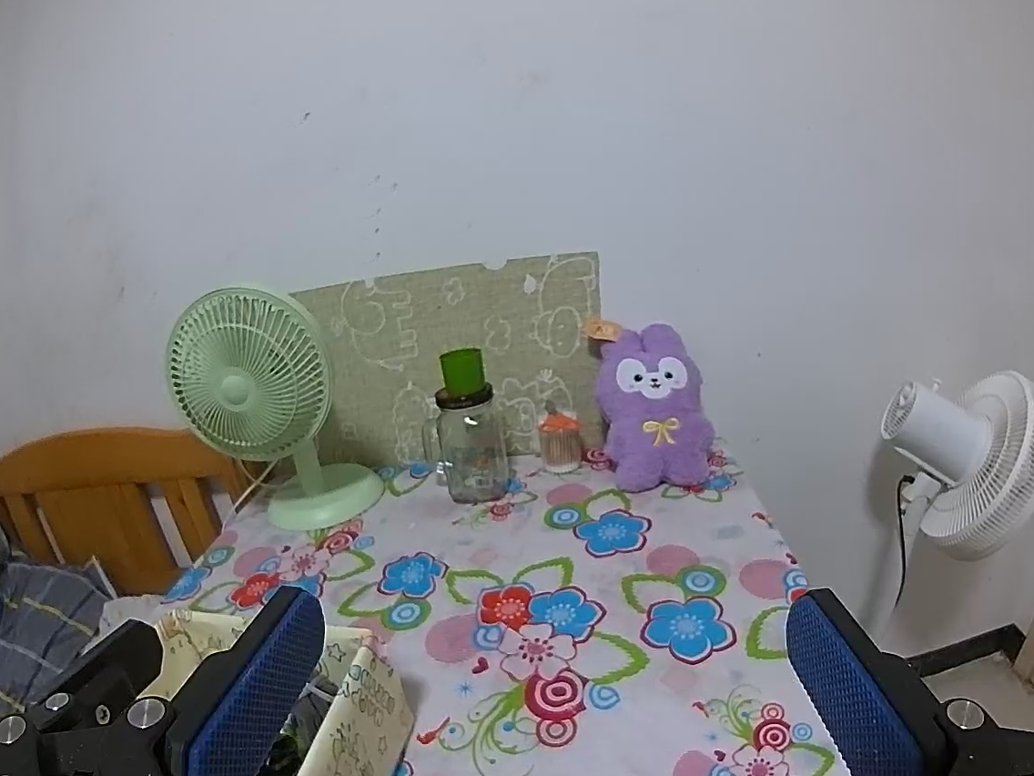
Drawing a vertical divider line midway between the purple plush rabbit and the white fan, which side of it is the white fan on, left or right?
Answer: right
Is the white fan neither left of the centre nor in the exact middle of the photo?
Answer: yes
